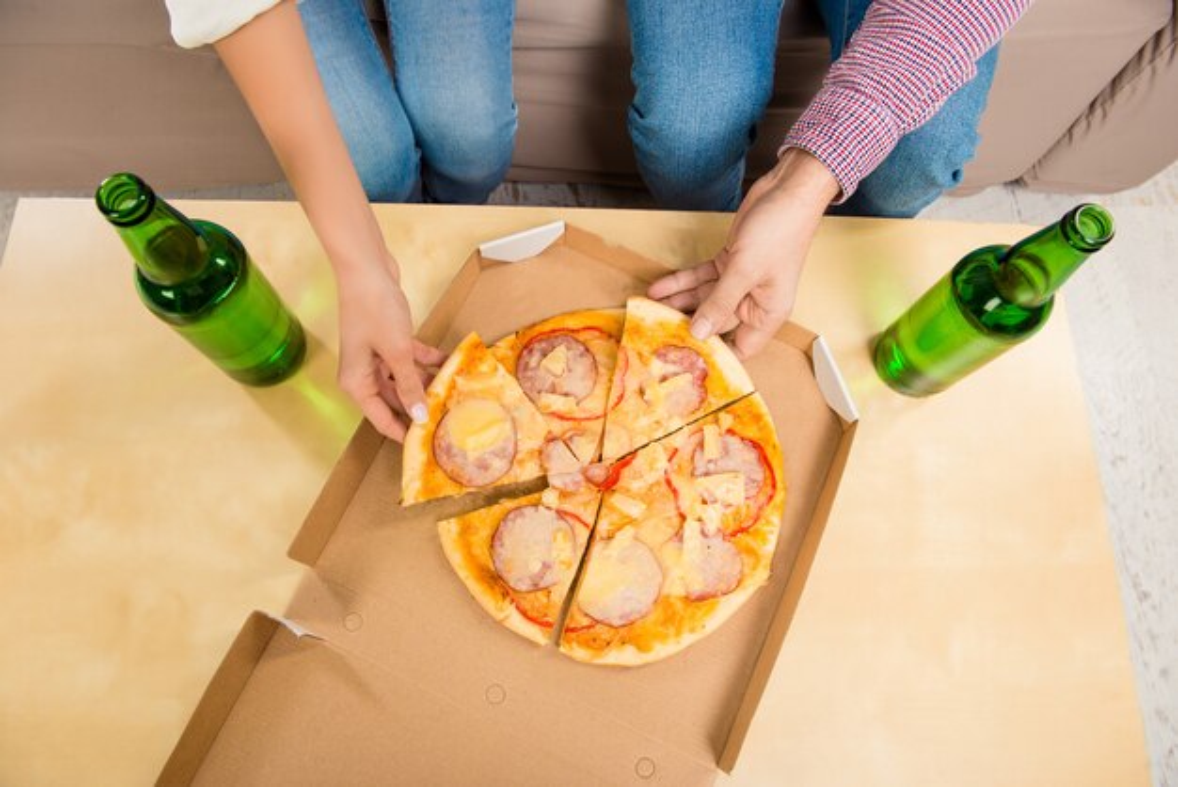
Checking: how far is the green beer bottle at (986, 304) from my camera right now? [metres] Just the number.
Answer: 0.651
Checking: how far is the pizza at (606, 475) from my camera right now? [metres] Just the number.
Answer: 0.696
Checking: how far is the surface at (488, 646) from my camera right now? [metres] Just the number.
Answer: 0.659
Checking: how far is the salami slice at (620, 582) from my camera right now? [metres] Just the number.
Answer: 0.662
Checking: how far is the surface at (497, 462) from my camera right now? [metres] Just the number.
Answer: 0.687
